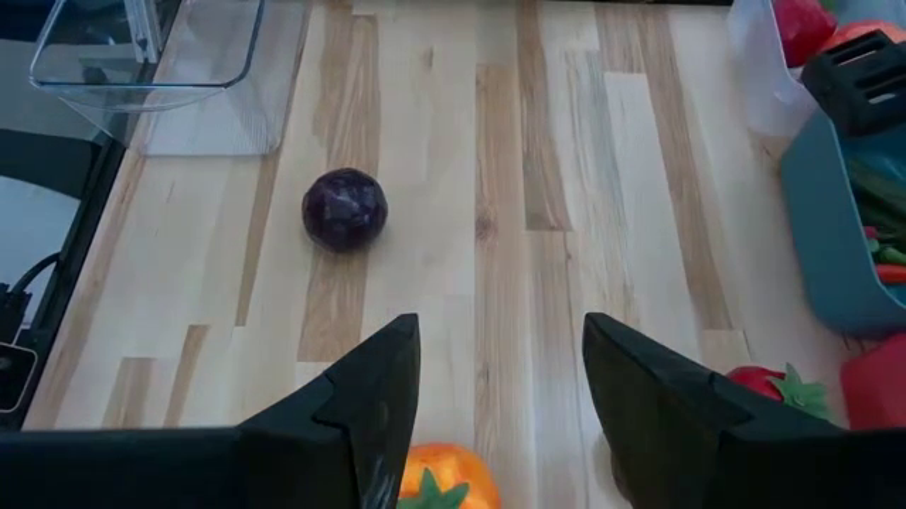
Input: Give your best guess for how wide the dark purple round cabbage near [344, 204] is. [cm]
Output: Maybe 6.3 centimetres.
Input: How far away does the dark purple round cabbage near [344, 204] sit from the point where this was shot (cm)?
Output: It's 33.8 centimetres away.
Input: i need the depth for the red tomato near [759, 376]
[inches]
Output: 11.5 inches from the camera.
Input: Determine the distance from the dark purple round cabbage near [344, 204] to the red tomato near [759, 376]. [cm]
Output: Just about 30.2 centimetres.
